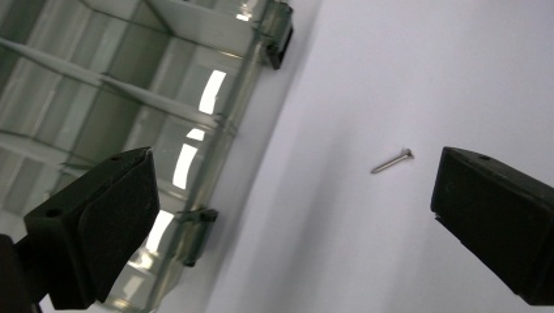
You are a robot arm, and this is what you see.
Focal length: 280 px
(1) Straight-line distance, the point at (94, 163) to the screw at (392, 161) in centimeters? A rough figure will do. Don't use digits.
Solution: seventeen centimetres
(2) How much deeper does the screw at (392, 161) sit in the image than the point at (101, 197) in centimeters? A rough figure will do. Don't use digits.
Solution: ten centimetres
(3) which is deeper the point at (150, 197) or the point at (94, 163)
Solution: the point at (94, 163)
